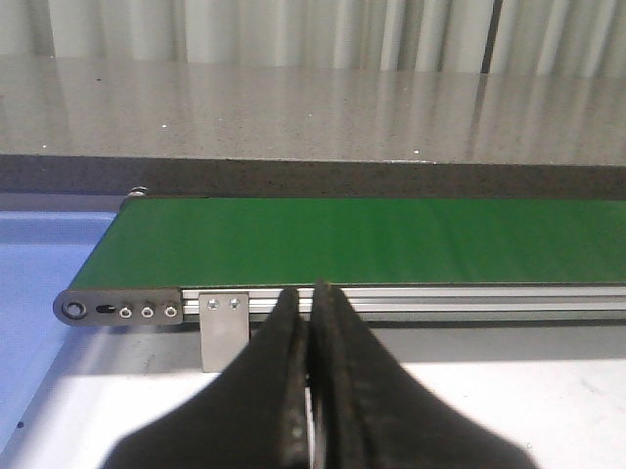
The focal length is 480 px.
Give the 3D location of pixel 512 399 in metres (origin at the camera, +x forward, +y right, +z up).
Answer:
(0.336, 0.138, -0.130)

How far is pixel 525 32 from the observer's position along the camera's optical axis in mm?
1086

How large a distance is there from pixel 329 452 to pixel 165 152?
1.464 feet

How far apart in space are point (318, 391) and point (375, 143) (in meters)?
0.474

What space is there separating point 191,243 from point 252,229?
0.052 metres

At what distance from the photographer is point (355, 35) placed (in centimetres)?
105.3

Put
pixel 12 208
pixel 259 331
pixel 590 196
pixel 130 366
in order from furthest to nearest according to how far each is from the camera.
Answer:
pixel 590 196 > pixel 12 208 > pixel 130 366 > pixel 259 331

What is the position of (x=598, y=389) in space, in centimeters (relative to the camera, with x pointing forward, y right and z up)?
(34.6, 20.4, -12.7)

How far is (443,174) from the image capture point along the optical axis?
20.02 inches

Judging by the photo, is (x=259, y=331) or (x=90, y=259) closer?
(x=259, y=331)

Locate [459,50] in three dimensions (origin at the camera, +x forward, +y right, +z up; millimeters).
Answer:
(1084, 326, 365)

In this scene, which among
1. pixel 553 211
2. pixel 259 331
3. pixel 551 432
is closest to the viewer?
pixel 259 331

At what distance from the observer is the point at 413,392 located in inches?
2.88

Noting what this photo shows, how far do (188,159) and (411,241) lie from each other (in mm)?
239

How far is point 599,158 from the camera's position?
1.757 ft

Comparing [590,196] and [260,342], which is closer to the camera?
[260,342]

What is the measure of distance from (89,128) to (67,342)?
30.5cm

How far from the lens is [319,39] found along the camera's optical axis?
106.2cm

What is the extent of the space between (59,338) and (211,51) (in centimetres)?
84.1

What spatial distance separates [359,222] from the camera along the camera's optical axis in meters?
0.417

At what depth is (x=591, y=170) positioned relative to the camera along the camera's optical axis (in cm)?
52.1

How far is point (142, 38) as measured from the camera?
3.316 feet

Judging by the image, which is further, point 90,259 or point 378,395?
point 90,259
